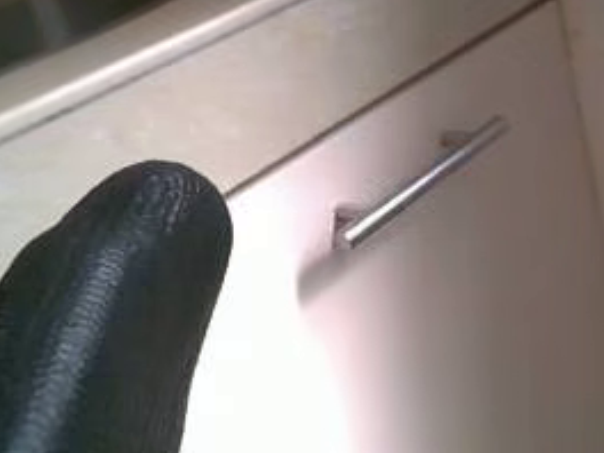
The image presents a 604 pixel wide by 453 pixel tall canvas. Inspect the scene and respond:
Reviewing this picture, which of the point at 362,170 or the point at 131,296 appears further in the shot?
the point at 362,170

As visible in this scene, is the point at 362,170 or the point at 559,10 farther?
the point at 559,10

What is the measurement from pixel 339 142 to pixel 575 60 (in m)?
0.245

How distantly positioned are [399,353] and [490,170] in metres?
0.138

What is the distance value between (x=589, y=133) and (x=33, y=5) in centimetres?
48.2

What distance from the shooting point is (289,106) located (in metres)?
0.490

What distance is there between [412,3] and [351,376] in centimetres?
22.2

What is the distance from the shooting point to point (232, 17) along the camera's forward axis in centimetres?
46.0

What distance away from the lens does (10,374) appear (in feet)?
0.219

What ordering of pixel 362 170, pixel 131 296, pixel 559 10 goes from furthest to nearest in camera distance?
pixel 559 10 > pixel 362 170 > pixel 131 296

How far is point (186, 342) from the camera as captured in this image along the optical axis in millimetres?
91

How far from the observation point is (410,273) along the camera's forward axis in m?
0.577

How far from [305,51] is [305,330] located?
0.153 meters

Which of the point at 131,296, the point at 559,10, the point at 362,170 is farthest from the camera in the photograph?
the point at 559,10

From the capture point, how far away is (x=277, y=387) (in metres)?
0.518

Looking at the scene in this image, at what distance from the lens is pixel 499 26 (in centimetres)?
60.5

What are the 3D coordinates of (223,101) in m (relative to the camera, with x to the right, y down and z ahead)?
(-0.039, -0.062, 0.462)

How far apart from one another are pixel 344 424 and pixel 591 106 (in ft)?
0.996

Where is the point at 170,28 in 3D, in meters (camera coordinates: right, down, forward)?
(-0.065, -0.098, 0.461)

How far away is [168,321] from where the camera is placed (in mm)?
84

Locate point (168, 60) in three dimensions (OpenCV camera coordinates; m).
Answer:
(-0.063, -0.078, 0.440)

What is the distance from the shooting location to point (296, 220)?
0.507 meters
